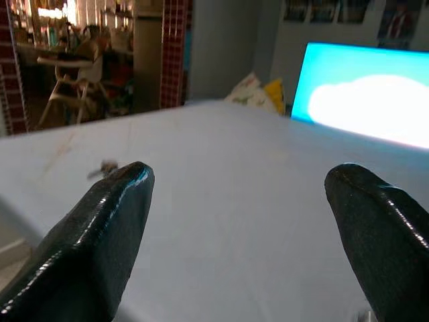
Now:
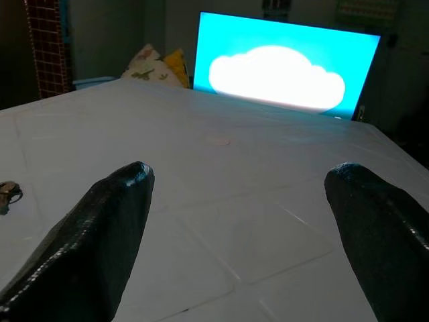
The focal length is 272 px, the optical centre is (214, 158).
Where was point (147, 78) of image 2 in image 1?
[245, 103]
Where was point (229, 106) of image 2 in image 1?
[310, 132]
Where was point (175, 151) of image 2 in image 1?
[233, 160]
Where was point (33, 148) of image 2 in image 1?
[133, 143]
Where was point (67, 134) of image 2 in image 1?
[158, 137]
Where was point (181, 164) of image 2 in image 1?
[233, 170]
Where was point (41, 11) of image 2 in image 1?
[172, 47]
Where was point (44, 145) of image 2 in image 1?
[140, 143]
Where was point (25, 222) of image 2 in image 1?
hidden
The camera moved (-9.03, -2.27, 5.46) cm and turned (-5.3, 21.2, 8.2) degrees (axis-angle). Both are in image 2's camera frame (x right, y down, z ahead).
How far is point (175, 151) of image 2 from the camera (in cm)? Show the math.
In image 1: (233, 160)
Lens distortion: small
With the camera's turn undone = (233, 160) rotated by (5.3, -21.2, -8.2) degrees = (128, 139)
Shift in x = 128 - 175 = -47 px
Pixels from centre = 128 - 214 = -86 px
Depth = (focal length · move right - pixels from centre · move ahead) / shift = (272 · (-9.03) - (-86) · 5.46) / (-47) = (-2456.16 - (-469.56)) / (-47) = -1986.6 / (-47) = 42.3 cm
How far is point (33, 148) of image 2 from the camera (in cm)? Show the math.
In image 1: (133, 143)
Lens distortion: small
With the camera's turn undone = (133, 143) rotated by (5.3, -21.2, -8.2) degrees = (-2, 134)
Shift in x = -2 - 33 = -35 px
Pixels from centre = -2 - 214 = -216 px
Depth = (focal length · move right - pixels from centre · move ahead) / shift = (272 · (-9.03) - (-216) · 5.46) / (-35) = (-2456.16 - (-1179.36)) / (-35) = -1276.8 / (-35) = 36.5 cm
